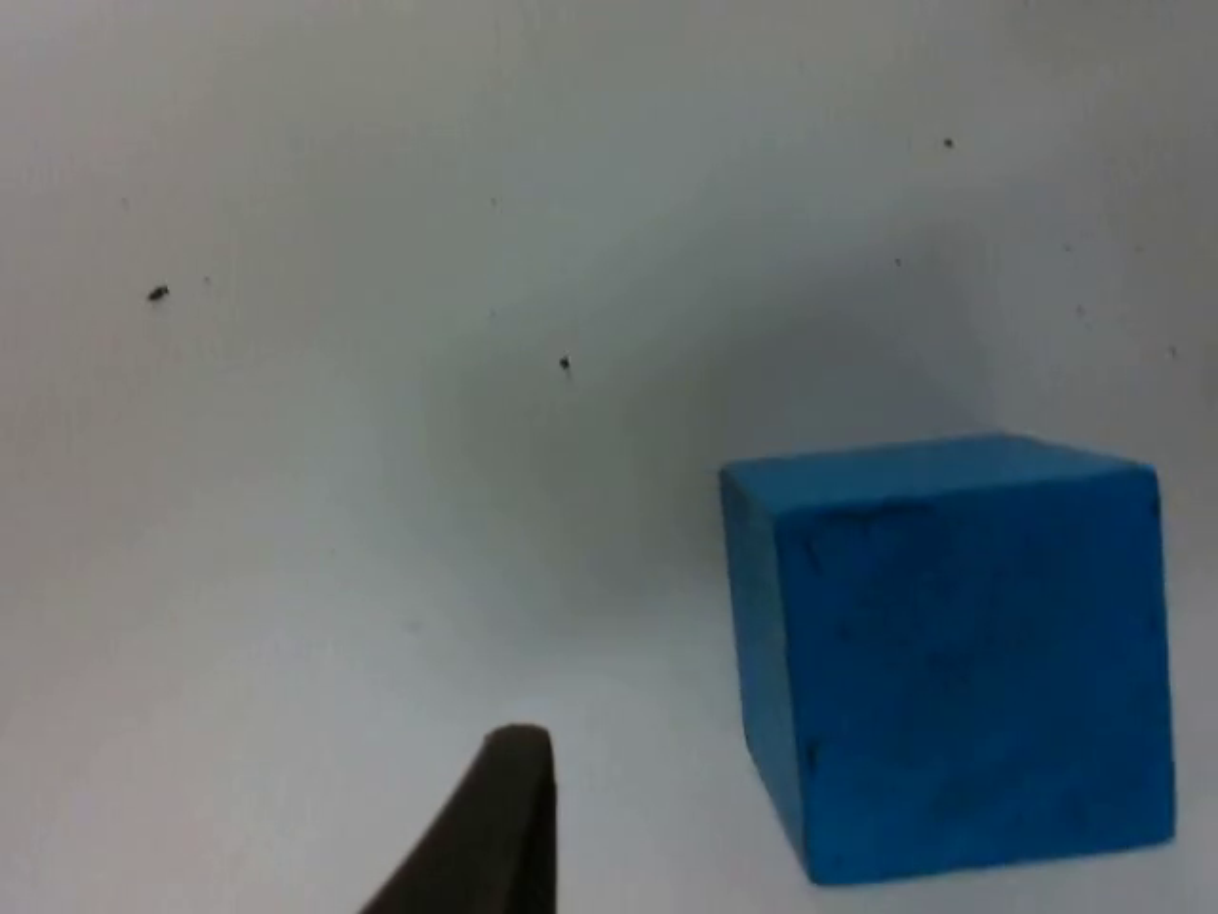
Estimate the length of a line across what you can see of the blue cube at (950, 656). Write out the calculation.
Real size ≈ 6.1 cm
Endpoints: (741, 677), (1165, 635)
Apparent size = √((1165 − 741)² + (677 − 635)²) = 426 px
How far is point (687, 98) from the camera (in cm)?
18.6
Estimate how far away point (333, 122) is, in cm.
18.3
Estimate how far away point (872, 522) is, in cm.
14.3
